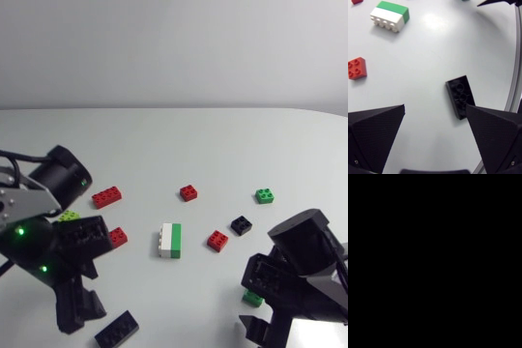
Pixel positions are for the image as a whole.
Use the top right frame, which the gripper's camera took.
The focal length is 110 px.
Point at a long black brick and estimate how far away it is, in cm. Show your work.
Position in the image: (460, 96)
Opposite edges: (451, 101), (472, 94)
Size in the image = √((472 - 451)² + (101 - 94)²) = 22 px
Actual size ≈ 3.5 cm
Distance = focal length · actual size / size in the image = 110 · 3.5 / 22 = 17.5 cm
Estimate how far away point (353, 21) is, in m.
0.17
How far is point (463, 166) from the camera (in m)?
0.17
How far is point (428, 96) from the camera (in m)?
0.18
